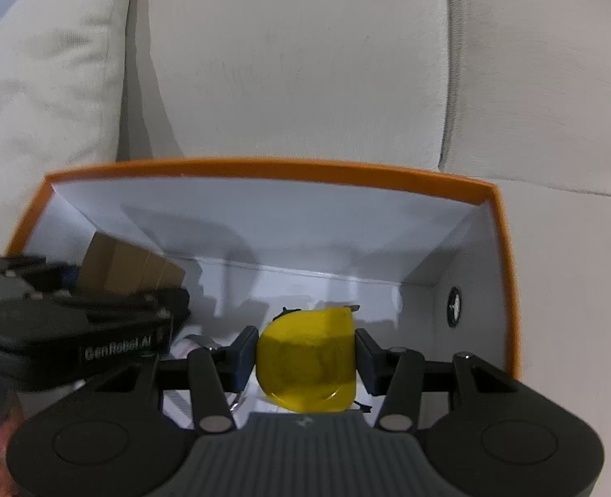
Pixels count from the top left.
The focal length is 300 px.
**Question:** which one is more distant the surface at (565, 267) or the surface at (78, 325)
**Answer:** The surface at (565, 267).

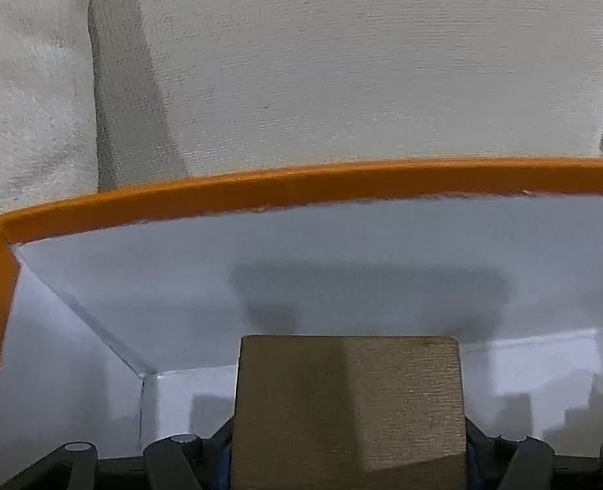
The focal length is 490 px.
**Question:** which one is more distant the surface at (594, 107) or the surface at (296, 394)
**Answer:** The surface at (594, 107).

